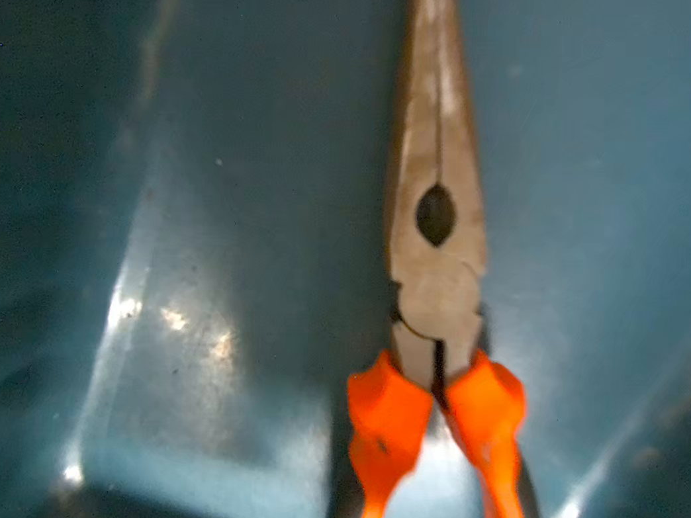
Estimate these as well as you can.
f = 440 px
**How far are point (556, 321) and point (633, 225) from each other (inches)? Format: JSON**
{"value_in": 1.0}

**Give the 3D distance separating point (670, 142) and point (652, 247). Use inches. Format: JSON**
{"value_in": 0.8}

**How far off is point (556, 321) from whoever took this picture (inches)? Format: JSON**
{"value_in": 4.0}

**Distance of point (551, 61) from the lens (inches)? Format: JSON**
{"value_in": 3.5}

**How far are point (122, 399) and point (447, 417) from each other (inches)? Format: JSON**
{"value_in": 3.0}

**Estimate the distance between the camera and point (670, 142). Use inches. Format: JSON**
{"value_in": 3.6}

**point (122, 399) further than 2 inches from cam
Format: JSON**
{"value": true}

